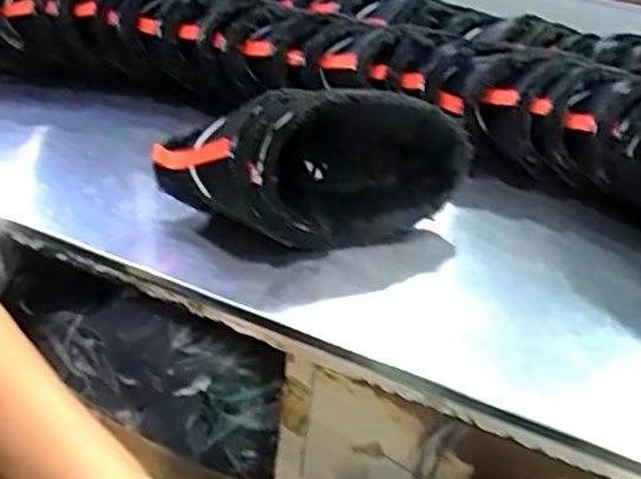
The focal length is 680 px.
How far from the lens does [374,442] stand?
55.8cm

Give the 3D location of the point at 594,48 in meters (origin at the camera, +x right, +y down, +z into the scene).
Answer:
(0.352, -0.245, 0.873)

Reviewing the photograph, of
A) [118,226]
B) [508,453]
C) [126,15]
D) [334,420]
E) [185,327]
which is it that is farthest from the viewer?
[185,327]

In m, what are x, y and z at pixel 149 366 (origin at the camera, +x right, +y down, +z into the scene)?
(-0.239, 0.177, 0.946)

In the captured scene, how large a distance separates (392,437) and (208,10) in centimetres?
56.1

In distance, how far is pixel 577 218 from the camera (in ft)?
2.323

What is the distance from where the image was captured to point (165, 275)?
56.7cm

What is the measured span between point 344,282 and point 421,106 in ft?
0.580

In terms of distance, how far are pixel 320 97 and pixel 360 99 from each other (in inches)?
1.44

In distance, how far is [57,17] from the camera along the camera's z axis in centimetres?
84.4

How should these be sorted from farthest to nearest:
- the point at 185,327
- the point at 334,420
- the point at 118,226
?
the point at 185,327, the point at 118,226, the point at 334,420

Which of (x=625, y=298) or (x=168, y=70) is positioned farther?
(x=168, y=70)

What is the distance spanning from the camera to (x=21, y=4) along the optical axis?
0.846 meters

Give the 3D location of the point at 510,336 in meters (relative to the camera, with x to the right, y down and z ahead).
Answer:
(0.153, 0.078, 0.548)

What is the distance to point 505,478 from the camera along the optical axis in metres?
0.512

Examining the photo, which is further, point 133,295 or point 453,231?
point 133,295

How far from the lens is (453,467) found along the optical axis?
1.740 ft

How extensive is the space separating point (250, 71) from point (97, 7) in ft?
0.686

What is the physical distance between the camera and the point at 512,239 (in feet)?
2.183

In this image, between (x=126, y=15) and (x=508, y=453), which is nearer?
(x=508, y=453)

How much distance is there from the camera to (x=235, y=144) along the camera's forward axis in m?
0.562

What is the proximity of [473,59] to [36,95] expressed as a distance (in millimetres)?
551

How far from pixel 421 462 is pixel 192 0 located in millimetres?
607
